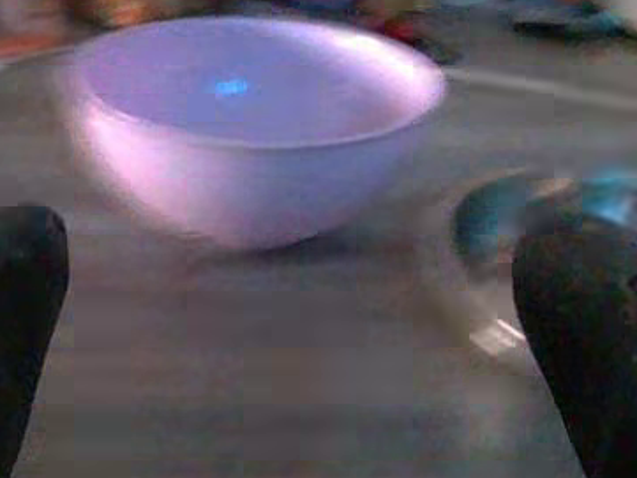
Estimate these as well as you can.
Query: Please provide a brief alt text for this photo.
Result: Lilac bowl seen beyond dark gripper fingers
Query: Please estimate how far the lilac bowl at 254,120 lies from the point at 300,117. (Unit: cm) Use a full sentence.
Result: Taking depth into account, the lilac bowl at 254,120 and the point at 300,117 are 2.1cm apart.
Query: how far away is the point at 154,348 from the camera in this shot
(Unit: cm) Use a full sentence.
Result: The camera is separated from the point at 154,348 by 24.0cm.
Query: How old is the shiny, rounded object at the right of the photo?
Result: Its age cannot be determined from the photo.
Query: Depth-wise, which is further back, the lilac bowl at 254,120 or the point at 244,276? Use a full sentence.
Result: Of the lilac bowl at 254,120 and the point at 244,276, the camera is farther from the lilac bowl at 254,120.
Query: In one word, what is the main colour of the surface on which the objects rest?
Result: Grey
